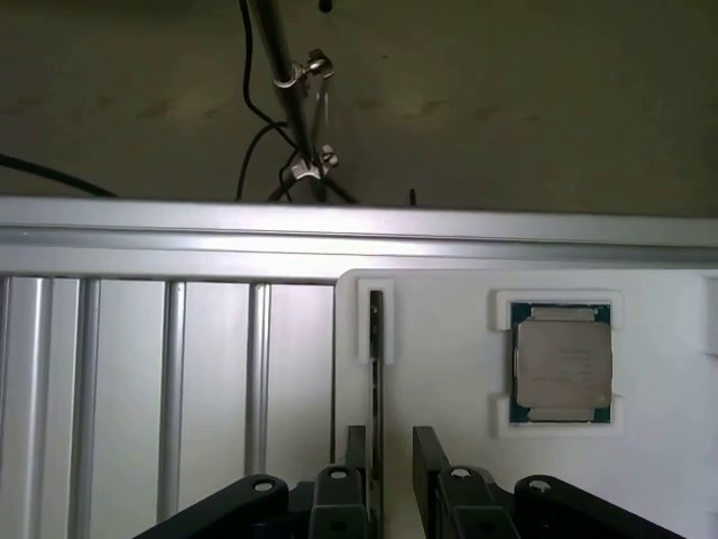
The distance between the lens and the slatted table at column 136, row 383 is 20.2 cm.
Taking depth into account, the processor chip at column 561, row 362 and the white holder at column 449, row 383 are 4.9 cm apart.
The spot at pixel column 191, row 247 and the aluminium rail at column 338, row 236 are 6.9 cm apart.
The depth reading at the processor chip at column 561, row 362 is 18.8 cm.
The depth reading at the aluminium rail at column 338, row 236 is 21.1 cm.
